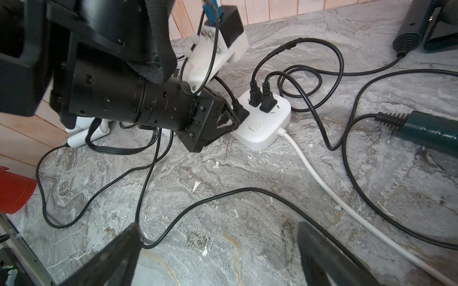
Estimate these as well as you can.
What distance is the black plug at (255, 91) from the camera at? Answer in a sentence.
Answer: The black plug at (255, 91) appears at a camera distance of 27.2 centimetres.
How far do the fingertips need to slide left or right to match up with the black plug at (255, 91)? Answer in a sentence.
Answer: Measured sideways from the fingers, the position of the black plug at (255, 91) is 5.8 centimetres right.
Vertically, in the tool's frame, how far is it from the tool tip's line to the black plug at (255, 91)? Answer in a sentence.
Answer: In end-effector coordinates, the vertical delta from the gripper's pointing axis to the black plug at (255, 91) is 3.6 centimetres up.
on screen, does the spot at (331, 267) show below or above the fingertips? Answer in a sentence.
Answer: In the photo, the spot at (331, 267) is below the fingertips.
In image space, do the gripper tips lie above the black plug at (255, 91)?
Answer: No.
